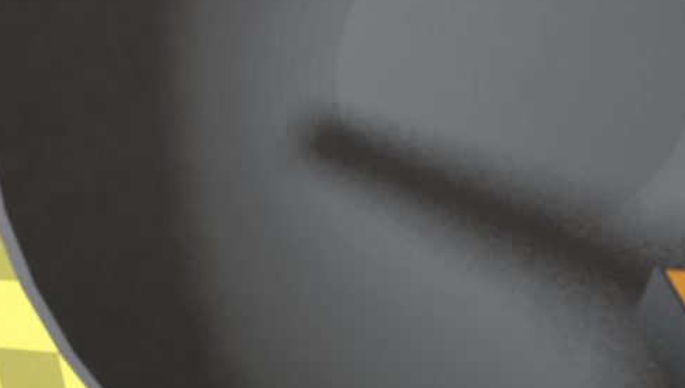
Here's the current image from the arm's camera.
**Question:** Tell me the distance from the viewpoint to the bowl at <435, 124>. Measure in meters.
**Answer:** 0.155 meters

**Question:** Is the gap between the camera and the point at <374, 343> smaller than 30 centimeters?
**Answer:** Yes

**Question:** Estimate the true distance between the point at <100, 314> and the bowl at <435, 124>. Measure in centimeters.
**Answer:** 7.6 centimeters

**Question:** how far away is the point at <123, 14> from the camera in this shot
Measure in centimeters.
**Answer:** 13.2 centimeters

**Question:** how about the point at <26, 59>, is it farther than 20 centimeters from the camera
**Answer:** No

